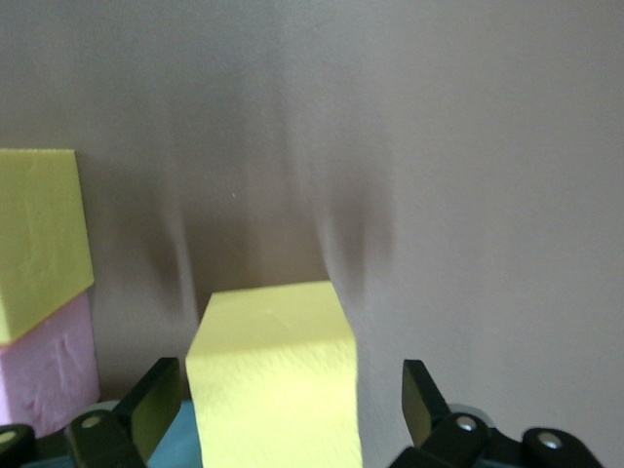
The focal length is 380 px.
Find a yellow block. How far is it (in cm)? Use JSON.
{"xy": [274, 374], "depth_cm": 12.7}
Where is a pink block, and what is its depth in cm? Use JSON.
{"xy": [45, 356], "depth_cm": 15.0}
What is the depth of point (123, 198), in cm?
17.4
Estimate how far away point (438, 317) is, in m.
0.204
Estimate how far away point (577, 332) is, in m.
0.215
